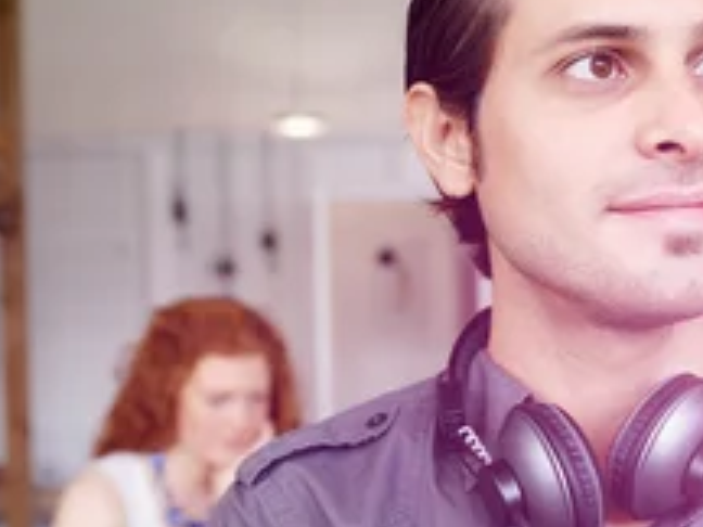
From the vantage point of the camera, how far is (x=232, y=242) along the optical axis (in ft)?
15.7

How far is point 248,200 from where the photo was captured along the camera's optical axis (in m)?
4.77

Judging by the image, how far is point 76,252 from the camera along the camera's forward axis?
4.90 m

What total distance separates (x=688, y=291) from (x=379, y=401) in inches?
10.5

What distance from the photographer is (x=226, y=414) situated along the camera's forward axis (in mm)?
1863

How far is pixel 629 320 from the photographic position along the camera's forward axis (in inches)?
27.0

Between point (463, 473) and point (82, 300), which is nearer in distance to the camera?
point (463, 473)

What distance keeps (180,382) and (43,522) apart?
2907 mm

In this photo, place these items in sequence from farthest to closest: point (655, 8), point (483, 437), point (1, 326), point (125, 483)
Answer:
point (1, 326), point (125, 483), point (483, 437), point (655, 8)

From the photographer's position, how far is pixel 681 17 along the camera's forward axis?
2.15 feet

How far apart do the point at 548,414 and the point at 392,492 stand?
13cm

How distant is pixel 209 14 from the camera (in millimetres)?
4720

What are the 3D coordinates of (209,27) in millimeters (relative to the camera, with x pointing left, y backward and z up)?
(517, -4729, 869)

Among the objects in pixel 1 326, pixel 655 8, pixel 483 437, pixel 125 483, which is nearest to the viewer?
pixel 655 8

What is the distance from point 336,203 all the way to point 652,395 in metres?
1.55

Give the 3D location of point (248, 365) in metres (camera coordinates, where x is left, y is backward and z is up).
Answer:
(0.15, -1.87, -0.16)

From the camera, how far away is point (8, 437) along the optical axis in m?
4.21

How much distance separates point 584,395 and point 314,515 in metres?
0.19

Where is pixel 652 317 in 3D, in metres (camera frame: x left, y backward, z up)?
(-0.17, -0.68, -0.03)

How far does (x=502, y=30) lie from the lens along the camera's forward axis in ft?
2.25

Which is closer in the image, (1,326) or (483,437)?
(483,437)

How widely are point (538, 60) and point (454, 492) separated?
0.29 m

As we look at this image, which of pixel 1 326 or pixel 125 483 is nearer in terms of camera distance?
pixel 125 483
